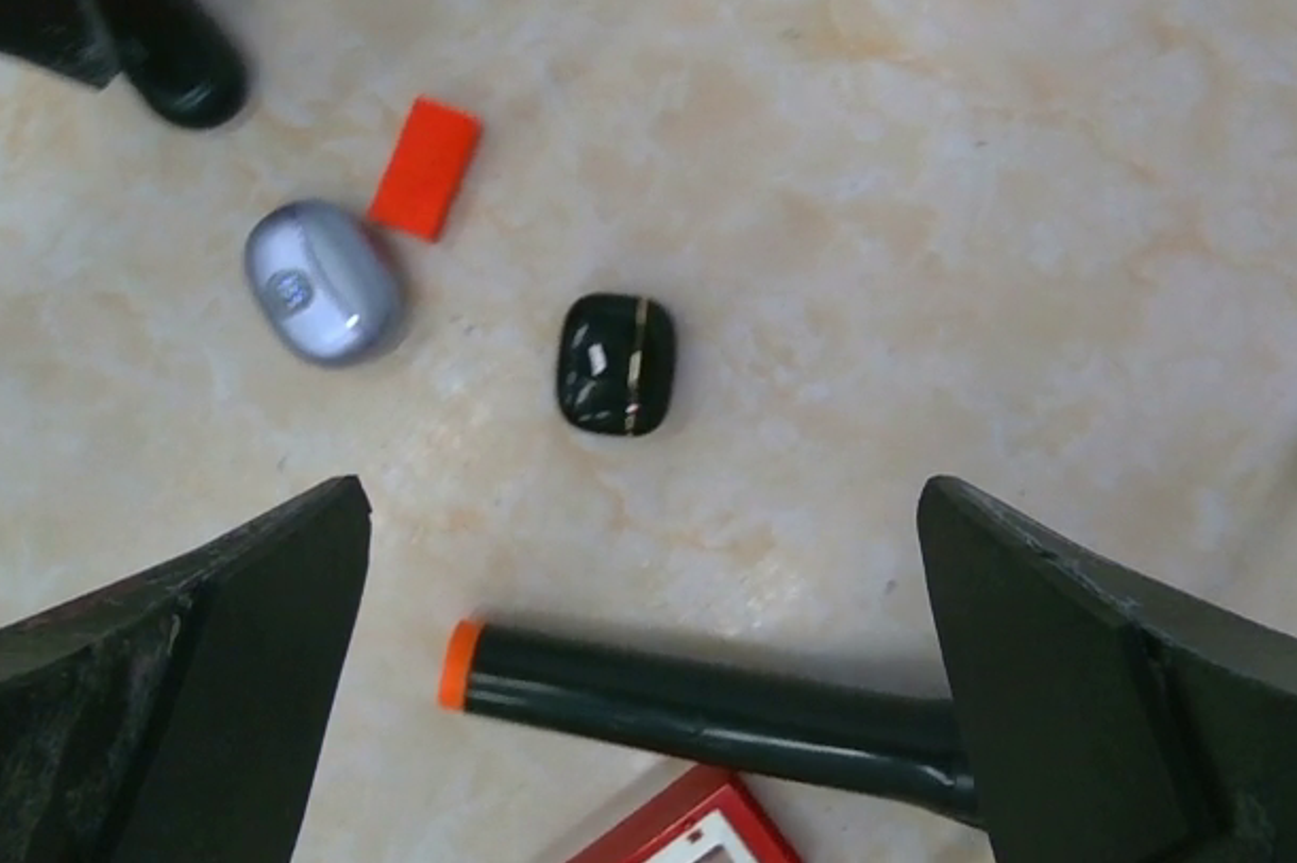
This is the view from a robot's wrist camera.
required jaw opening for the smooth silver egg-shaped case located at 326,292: 46 mm.
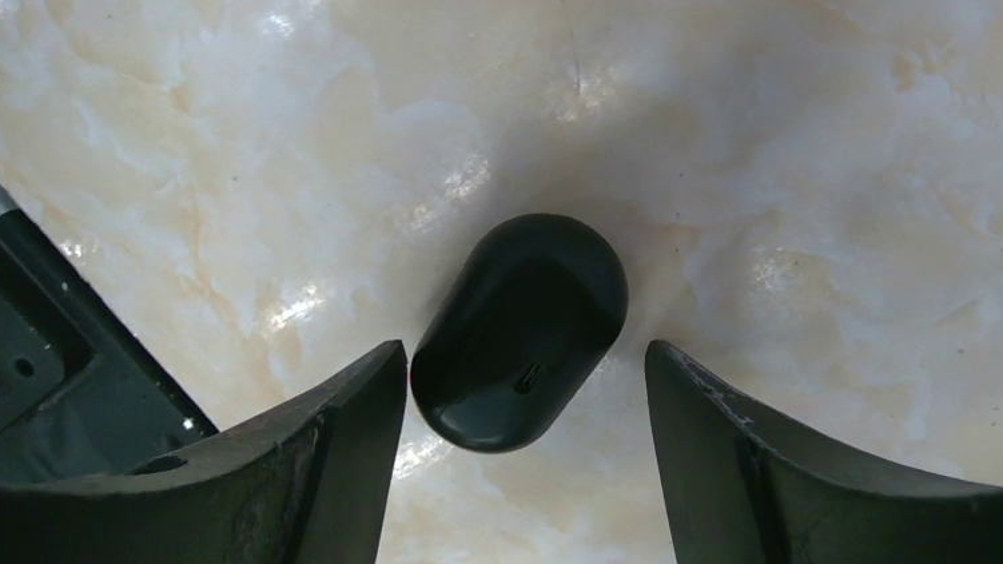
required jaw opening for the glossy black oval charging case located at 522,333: 38 mm.
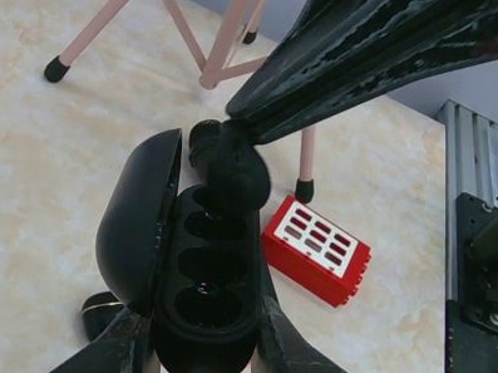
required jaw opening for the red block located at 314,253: 97 mm.
